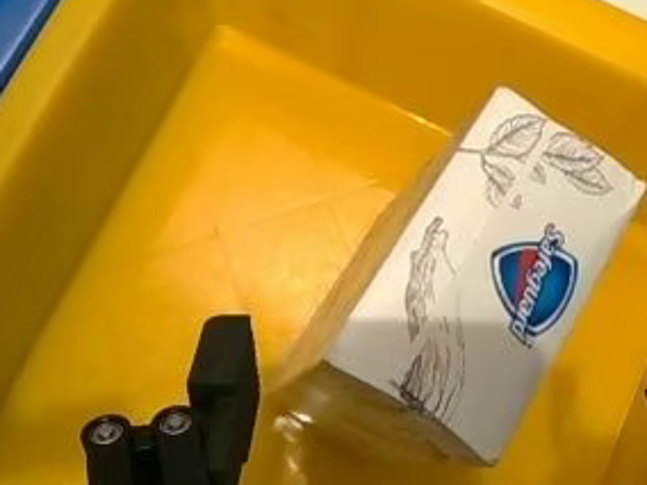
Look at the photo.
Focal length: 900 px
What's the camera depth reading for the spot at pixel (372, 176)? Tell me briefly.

About 0.258 m.

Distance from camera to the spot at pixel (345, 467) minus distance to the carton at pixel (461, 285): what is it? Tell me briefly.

Something like 0.086 m.

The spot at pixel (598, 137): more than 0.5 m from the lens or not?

no

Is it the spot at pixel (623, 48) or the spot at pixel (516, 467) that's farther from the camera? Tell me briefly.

It would be the spot at pixel (516, 467).

